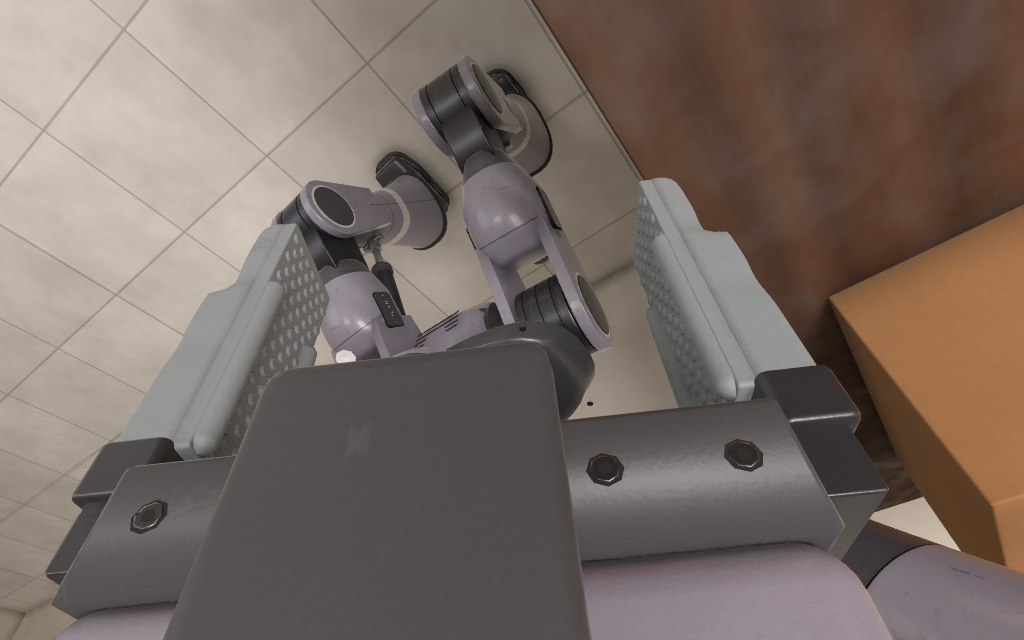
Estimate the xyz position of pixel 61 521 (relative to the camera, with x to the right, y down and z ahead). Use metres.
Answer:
(-1.896, 0.848, 2.231)

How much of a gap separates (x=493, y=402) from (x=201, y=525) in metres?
0.047

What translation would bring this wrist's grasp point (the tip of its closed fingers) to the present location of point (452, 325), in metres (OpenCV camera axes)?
(-0.070, 0.030, 0.571)

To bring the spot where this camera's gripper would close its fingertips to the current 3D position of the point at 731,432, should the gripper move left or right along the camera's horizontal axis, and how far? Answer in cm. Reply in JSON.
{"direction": "right", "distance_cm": 4.1}

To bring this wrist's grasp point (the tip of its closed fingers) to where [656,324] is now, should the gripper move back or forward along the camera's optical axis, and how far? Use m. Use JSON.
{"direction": "back", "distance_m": 0.021}

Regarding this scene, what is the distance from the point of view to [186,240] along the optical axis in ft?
4.475

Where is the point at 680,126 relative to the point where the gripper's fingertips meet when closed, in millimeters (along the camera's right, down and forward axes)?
(114, -95, 167)

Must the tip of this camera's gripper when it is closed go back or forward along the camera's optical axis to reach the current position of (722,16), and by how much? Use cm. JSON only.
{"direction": "forward", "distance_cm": 12.8}

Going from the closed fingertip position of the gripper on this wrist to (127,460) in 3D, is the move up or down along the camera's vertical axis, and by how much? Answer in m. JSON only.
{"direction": "down", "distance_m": 0.046}

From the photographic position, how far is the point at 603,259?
4.813 feet

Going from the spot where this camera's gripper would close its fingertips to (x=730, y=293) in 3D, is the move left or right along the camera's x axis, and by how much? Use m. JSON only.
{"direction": "right", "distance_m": 0.055}

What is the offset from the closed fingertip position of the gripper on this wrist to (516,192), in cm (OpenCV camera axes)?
(1.7, -14.6, 54.4)

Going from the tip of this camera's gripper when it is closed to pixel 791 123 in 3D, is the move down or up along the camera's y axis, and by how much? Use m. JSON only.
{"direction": "up", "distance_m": 0.098}

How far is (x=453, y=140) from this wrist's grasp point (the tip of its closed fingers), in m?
0.643

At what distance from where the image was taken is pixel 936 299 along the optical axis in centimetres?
36.8

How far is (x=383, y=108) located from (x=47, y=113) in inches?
28.24

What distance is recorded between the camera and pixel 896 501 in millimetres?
648

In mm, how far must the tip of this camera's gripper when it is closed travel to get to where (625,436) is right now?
96

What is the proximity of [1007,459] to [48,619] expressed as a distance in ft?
11.969

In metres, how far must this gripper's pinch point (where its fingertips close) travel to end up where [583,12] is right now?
0.193
